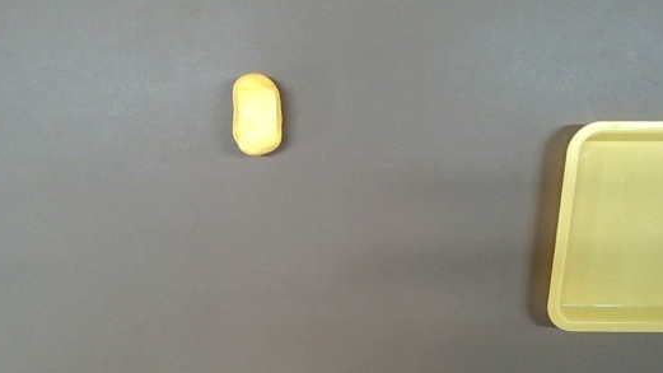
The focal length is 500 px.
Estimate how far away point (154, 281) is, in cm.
65.0
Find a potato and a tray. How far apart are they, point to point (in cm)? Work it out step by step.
Potato: at (257, 115), depth ≈ 54.7 cm
Tray: at (563, 236), depth ≈ 59.5 cm
Gap in the image plane ≈ 39.0 cm
Depth gap = 59.5 − 54.7 = 4.8 cm
Total distance = √(gap in the image plane² + depth gap²) = √(39.0² + 4.8²) = 39.3 cm
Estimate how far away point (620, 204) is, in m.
0.597
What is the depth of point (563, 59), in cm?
56.7
